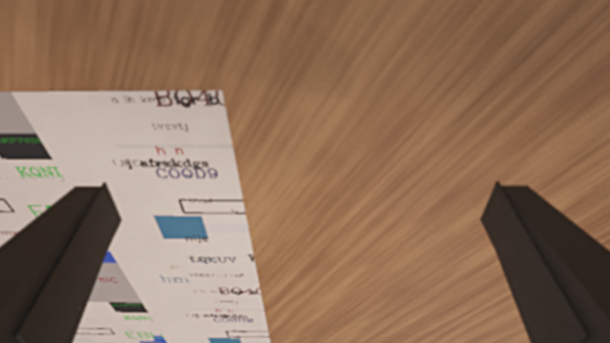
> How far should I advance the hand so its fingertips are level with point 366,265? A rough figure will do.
4 cm
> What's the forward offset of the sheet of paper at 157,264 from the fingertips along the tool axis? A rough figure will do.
4 cm
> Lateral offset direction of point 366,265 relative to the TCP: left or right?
Right
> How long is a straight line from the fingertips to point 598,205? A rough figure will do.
12 cm
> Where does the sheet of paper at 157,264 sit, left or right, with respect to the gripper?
Left
